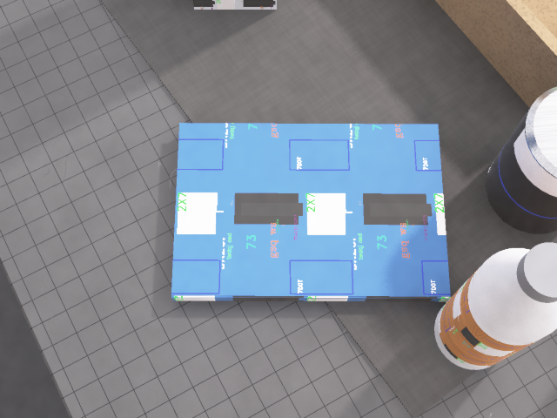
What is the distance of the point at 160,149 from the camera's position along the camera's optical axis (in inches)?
24.84

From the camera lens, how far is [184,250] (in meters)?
0.587

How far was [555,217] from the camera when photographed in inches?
22.24

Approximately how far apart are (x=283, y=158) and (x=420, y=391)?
20.2 centimetres

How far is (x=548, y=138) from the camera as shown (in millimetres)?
513

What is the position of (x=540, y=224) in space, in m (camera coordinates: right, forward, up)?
(0.193, 0.581, -0.011)

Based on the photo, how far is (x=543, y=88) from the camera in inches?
24.06

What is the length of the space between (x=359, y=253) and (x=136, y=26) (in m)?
0.272

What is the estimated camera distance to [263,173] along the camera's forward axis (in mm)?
608

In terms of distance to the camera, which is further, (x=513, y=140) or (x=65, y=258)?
(x=65, y=258)

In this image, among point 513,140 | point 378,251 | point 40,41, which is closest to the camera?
point 513,140

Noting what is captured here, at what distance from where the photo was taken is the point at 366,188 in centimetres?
60.5

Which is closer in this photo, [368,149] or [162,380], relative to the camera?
[162,380]

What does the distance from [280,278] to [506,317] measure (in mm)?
185

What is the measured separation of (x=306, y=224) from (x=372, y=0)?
0.215 meters

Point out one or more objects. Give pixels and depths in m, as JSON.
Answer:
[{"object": "bottle", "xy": [500, 307], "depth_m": 0.448}]

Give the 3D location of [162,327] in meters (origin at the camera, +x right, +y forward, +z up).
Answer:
(-0.086, 0.583, -0.088)

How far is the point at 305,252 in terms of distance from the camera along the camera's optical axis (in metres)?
0.587
